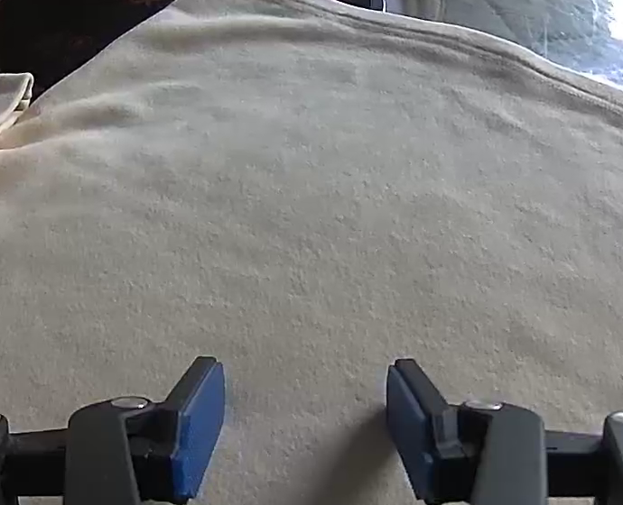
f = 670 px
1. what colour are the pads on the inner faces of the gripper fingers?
blue
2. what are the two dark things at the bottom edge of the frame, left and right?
gripper fingers
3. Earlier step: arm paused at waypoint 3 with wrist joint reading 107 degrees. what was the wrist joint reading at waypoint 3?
The wrist joint read 107 degrees at waypoint 3.
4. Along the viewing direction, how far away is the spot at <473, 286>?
7.4 inches
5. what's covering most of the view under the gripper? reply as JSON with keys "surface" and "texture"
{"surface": "fabric", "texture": "soft, slightly wrinkled"}
